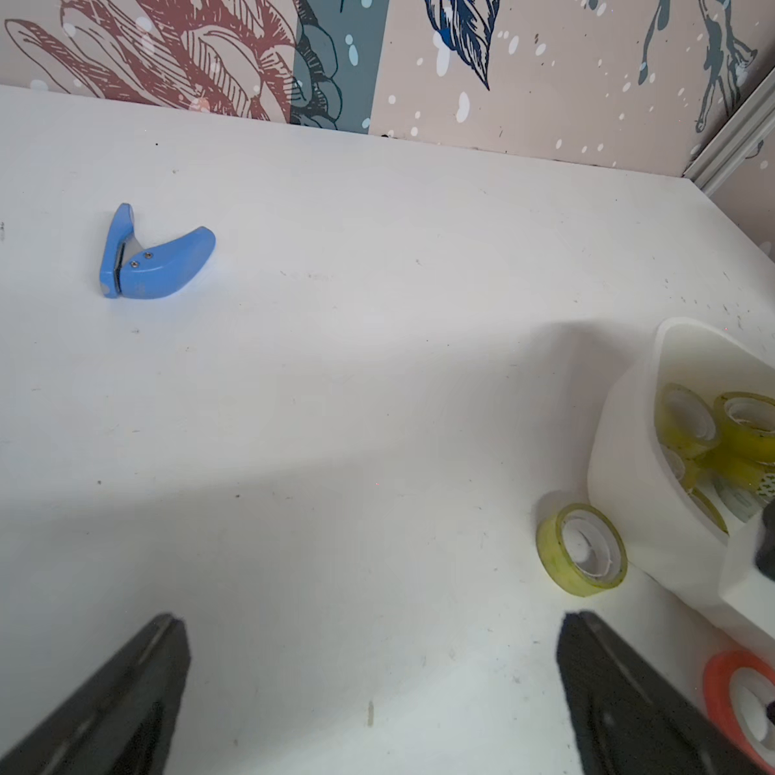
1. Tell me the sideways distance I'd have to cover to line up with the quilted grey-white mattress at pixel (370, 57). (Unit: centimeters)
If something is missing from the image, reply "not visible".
not visible
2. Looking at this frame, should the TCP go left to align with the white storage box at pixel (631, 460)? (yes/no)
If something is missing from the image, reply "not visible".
no
